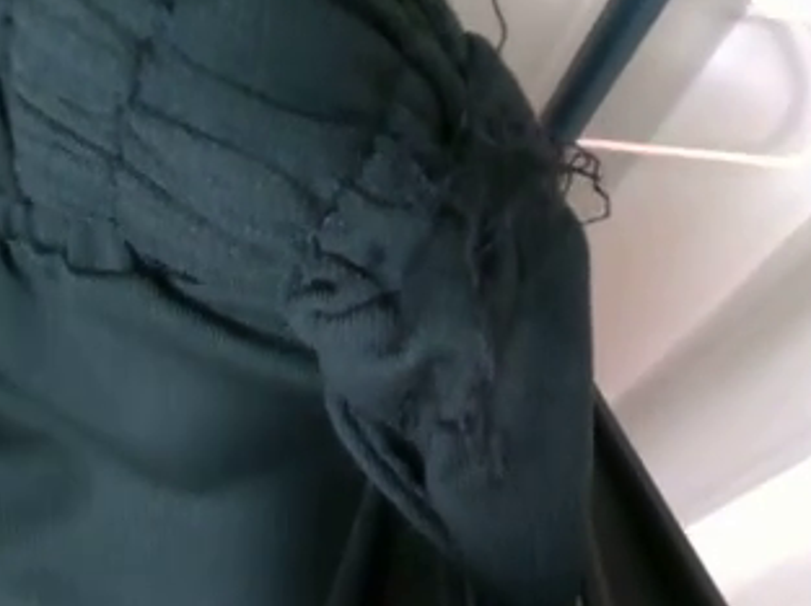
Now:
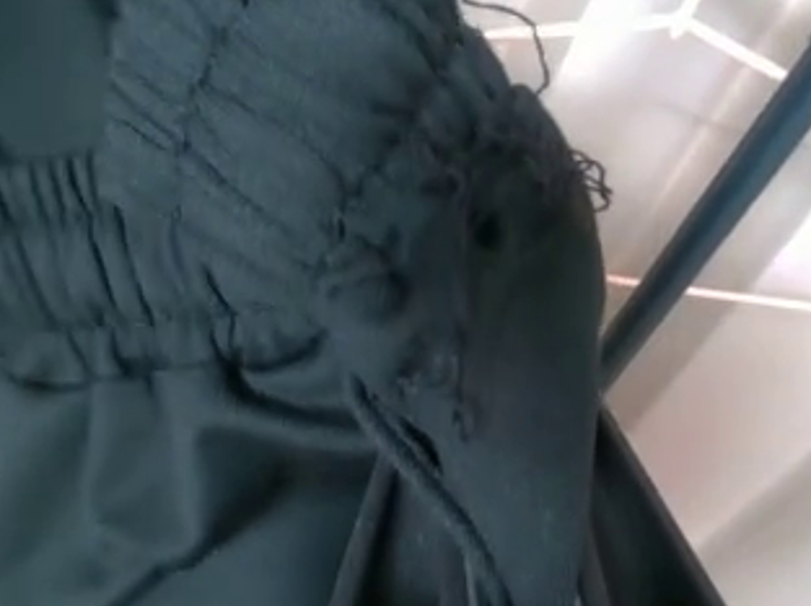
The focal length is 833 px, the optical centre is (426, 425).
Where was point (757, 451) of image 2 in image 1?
[671, 302]
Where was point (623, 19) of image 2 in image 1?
out of view
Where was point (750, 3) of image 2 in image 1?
out of view
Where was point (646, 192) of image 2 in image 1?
[549, 30]
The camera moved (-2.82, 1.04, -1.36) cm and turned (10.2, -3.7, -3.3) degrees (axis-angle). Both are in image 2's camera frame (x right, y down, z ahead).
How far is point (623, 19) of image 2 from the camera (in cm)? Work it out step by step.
In image 1: out of view, so can't triangulate
Depth by eye: about 54.7 cm
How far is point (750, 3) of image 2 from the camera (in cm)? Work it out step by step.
In image 1: out of view, so can't triangulate
Depth by eye: about 49.8 cm
